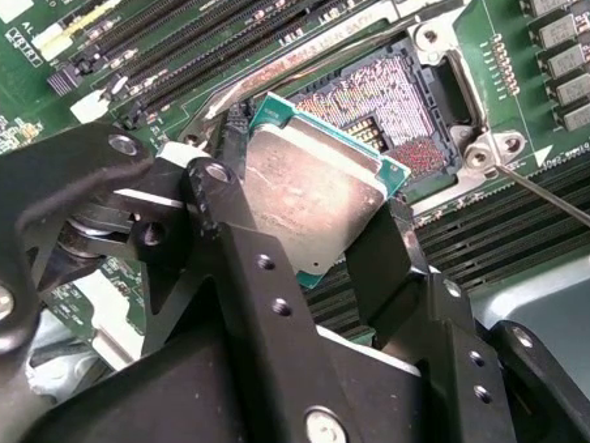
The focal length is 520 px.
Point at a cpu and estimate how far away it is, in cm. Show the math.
Position in the image: (308, 177)
Edge pixels: (245, 164), (360, 229)
Apparent size = √((360 − 245)² + (229 − 164)²) = 132 px
True size ≈ 3.7 cm
Depth = focal length × true size / apparent size = 520 × 3.7 / 132 = 14.6 cm
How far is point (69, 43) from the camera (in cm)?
15.3
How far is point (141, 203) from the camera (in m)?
0.108
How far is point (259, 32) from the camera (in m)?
0.154
